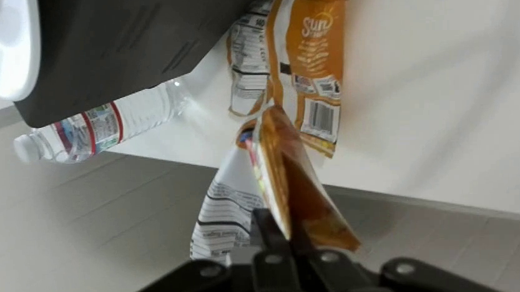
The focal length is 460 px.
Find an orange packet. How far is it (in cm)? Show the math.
Location: (299, 202)
Edge pixels: (266, 205), (316, 177)
Span in pixels = √((316 − 266)² + (205 − 177)²) = 57 px
Actual span ≈ 2.0 cm
Depth = focal length × actual span ÷ span in pixels = 460 × 2.0 ÷ 57 = 16.1 cm
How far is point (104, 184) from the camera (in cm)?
106.8
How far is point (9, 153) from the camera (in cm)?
88.7
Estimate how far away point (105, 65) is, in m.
0.334
